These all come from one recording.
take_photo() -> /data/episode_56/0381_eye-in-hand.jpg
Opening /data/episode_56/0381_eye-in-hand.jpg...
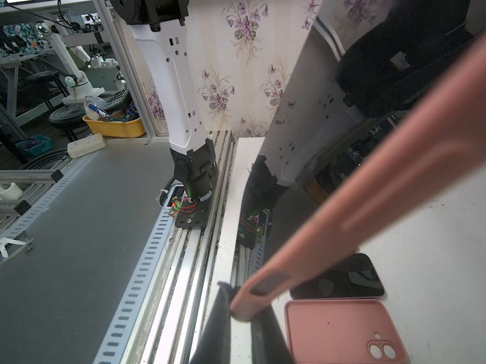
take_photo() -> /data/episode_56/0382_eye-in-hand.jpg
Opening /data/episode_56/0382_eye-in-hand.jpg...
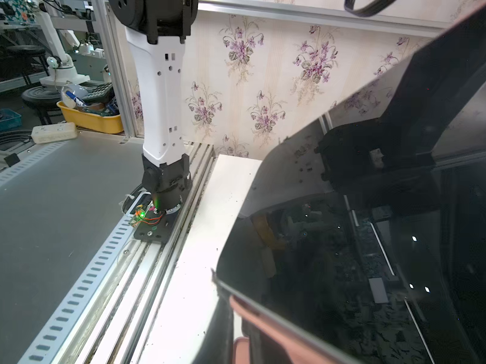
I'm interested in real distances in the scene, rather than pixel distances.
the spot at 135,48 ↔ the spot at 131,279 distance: 35 cm.
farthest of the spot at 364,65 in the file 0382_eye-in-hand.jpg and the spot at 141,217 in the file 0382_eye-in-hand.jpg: The spot at 364,65 in the file 0382_eye-in-hand.jpg.
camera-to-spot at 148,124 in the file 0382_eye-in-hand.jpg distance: 34 cm.
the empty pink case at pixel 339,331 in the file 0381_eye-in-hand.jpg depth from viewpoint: 30 cm.
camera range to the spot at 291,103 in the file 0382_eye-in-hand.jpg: 65 cm.
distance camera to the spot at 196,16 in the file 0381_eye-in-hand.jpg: 56 cm.
